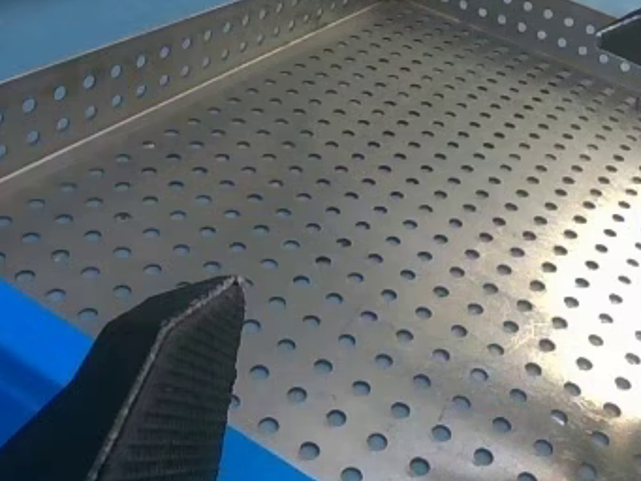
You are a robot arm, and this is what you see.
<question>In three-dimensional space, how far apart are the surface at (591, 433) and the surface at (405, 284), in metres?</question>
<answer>0.087 m</answer>
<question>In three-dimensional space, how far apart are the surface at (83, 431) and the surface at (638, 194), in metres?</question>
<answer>0.337 m</answer>
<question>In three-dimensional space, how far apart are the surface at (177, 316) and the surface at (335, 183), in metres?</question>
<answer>0.247 m</answer>
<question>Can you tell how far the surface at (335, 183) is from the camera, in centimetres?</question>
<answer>32.9 cm</answer>
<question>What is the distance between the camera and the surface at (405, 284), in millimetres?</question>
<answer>281 mm</answer>
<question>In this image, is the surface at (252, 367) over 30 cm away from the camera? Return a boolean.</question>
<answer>false</answer>
